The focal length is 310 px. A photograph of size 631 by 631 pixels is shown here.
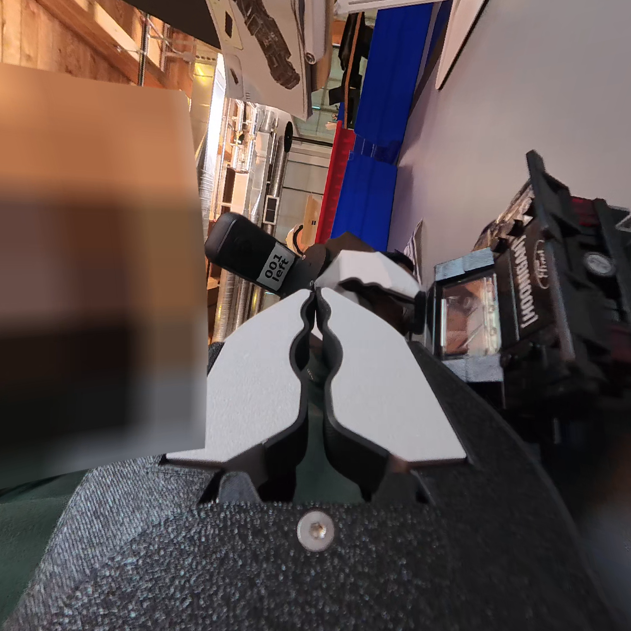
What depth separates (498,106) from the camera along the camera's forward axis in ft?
0.630

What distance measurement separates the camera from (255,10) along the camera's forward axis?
1.097 feet

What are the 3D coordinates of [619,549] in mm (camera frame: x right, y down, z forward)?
(70, 54, 72)

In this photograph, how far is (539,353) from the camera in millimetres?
78

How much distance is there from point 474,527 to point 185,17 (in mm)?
600

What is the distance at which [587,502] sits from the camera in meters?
0.082

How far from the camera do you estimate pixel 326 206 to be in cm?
93.1

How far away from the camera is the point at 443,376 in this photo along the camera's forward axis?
0.084m

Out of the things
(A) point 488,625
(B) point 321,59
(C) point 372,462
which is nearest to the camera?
(A) point 488,625

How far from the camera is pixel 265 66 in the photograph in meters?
0.403

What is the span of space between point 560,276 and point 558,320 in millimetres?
11

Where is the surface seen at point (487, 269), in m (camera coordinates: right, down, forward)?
(0.061, -0.017, 0.111)

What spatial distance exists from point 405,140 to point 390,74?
133 mm

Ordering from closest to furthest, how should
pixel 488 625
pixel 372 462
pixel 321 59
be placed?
pixel 488 625
pixel 372 462
pixel 321 59

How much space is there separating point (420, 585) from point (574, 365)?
5.2 centimetres

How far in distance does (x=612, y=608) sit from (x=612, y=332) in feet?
0.206

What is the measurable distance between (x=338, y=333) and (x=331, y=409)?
0.030 m

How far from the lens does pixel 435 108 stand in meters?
0.378

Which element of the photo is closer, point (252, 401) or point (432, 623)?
point (432, 623)

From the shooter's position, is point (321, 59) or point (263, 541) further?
point (321, 59)

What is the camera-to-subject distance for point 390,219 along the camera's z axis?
582 millimetres

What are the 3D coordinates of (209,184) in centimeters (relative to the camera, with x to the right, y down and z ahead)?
(-132.7, -163.9, 386.1)

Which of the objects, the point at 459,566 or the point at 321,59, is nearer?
the point at 459,566
